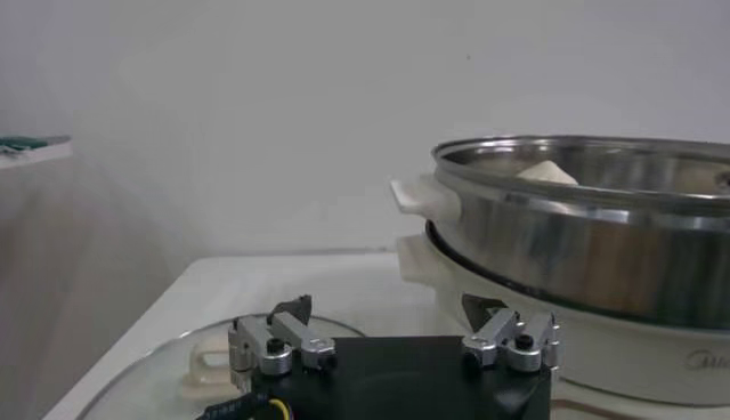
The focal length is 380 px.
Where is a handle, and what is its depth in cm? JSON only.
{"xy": [427, 199], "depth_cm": 28.0}
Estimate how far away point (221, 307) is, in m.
0.496
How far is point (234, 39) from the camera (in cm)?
56.2
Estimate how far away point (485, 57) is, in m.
0.583
